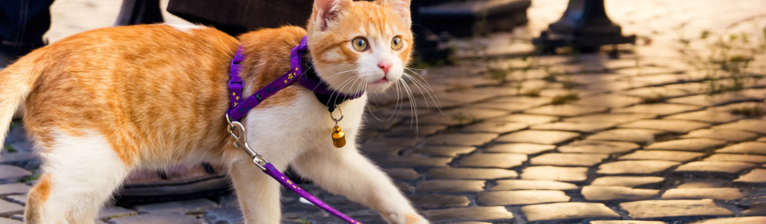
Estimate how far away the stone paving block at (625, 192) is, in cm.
340.2
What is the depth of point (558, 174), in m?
3.754
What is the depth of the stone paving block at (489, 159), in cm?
402.0
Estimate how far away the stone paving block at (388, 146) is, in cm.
436.3
